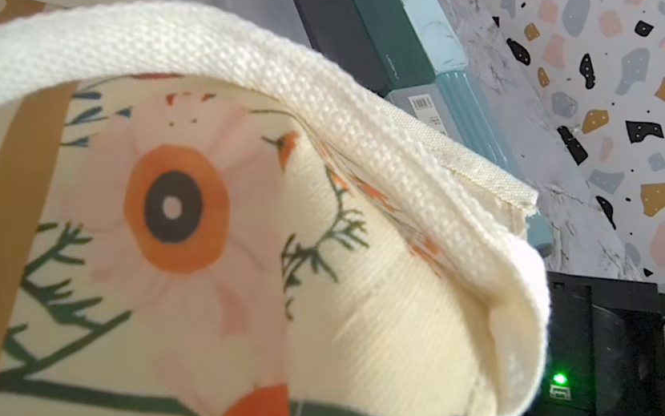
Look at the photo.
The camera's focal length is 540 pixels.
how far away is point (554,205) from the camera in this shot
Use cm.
66.6 centimetres

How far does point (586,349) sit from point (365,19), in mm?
431 millimetres

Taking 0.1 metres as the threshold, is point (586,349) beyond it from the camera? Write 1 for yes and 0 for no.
1

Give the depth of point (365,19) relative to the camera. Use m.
0.557 metres

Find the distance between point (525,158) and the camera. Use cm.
66.8 centimetres

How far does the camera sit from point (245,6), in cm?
48.5 centimetres

